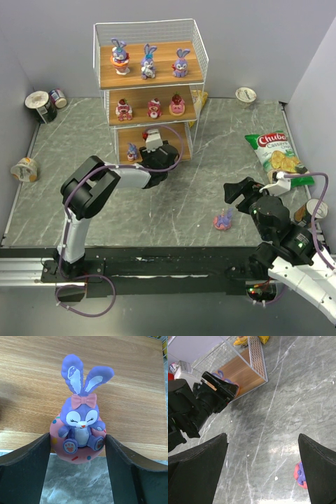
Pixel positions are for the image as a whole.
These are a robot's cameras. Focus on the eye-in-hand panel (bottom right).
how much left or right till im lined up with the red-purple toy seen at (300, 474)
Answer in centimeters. 7.1 to the right
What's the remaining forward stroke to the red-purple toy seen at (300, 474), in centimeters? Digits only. 1.3
